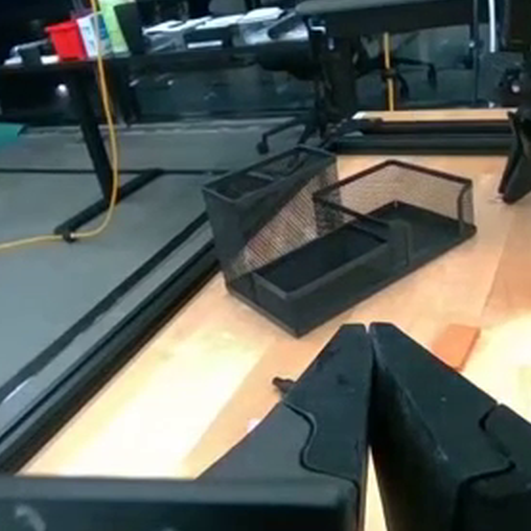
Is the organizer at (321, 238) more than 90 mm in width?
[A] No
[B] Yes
B
